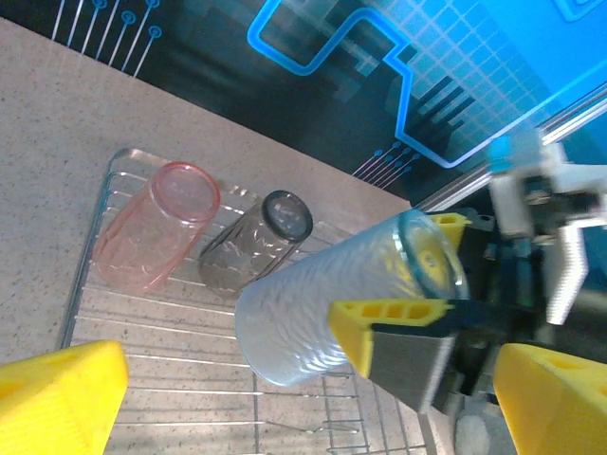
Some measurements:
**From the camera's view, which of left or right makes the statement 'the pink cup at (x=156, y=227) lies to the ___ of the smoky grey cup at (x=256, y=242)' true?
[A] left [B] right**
A

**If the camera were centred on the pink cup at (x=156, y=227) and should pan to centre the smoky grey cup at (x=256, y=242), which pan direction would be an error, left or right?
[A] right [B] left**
B

